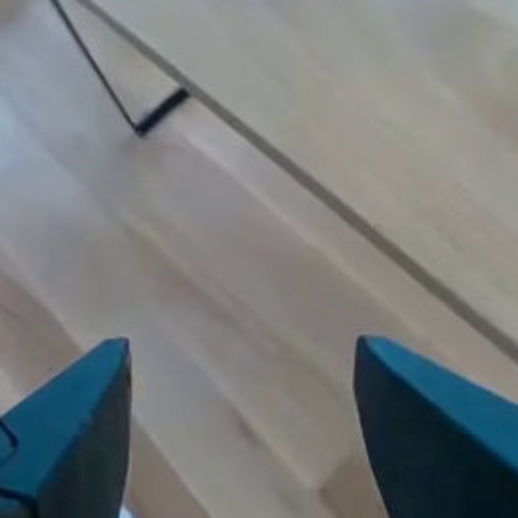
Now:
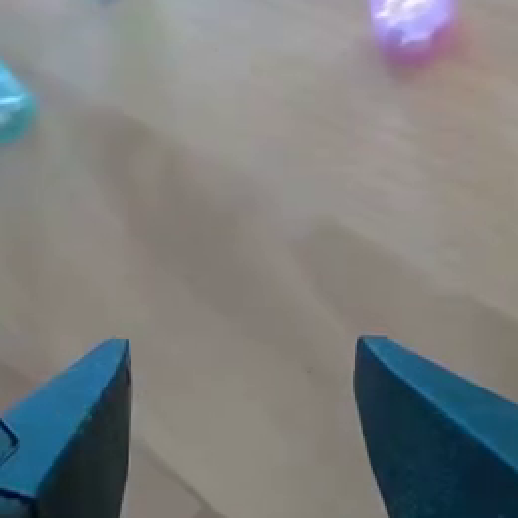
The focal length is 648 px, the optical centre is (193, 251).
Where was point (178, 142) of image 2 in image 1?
out of view
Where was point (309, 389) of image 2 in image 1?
out of view
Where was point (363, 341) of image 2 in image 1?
on the gripper
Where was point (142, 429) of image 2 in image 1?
[476, 298]
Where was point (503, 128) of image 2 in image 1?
out of view
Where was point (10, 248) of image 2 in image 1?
[323, 108]
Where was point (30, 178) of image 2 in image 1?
[349, 47]
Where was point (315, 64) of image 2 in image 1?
out of view
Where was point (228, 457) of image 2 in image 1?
out of view
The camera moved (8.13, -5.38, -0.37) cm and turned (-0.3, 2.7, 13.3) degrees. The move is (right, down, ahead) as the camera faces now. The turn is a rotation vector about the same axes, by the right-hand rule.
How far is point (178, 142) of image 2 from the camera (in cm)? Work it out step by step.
In image 1: out of view, so can't triangulate
Depth by eye ~ 20.7 cm
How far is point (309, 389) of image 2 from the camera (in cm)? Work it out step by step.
In image 1: out of view, so can't triangulate
Depth by eye ~ 16.5 cm
